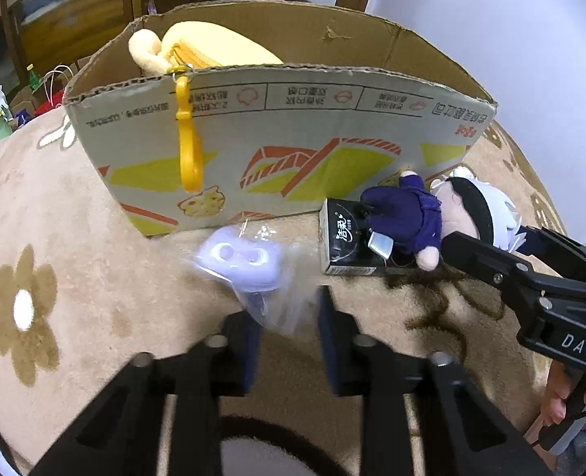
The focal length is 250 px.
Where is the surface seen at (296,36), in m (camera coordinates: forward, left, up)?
(0.165, -0.003, 0.173)

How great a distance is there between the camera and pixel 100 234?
0.144 m

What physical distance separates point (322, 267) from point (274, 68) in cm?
11.6

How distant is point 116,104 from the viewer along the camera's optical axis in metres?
0.062

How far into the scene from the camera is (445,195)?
12.9 cm

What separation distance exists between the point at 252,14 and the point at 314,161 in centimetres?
14.4

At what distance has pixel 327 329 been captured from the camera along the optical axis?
0.095m

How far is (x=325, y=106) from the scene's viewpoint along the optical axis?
9.3cm

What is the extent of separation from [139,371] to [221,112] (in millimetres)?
95

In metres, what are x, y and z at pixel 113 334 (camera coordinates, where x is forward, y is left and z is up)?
(0.119, 0.111, -0.061)

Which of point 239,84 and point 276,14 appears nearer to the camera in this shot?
point 239,84

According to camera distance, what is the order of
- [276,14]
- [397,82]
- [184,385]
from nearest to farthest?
[184,385]
[397,82]
[276,14]

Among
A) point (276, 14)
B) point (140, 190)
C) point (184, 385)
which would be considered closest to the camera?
point (184, 385)

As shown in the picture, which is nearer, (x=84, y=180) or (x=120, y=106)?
(x=120, y=106)

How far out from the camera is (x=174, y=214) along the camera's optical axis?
0.136 meters

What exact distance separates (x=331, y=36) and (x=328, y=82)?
6.02 inches

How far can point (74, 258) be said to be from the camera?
0.133 m

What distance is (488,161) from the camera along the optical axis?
25.0cm

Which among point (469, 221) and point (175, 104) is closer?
point (175, 104)

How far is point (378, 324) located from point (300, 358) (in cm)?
5.4

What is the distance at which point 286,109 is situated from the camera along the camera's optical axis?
9.0 centimetres

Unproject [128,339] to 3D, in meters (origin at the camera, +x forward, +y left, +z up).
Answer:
(0.120, 0.100, -0.063)
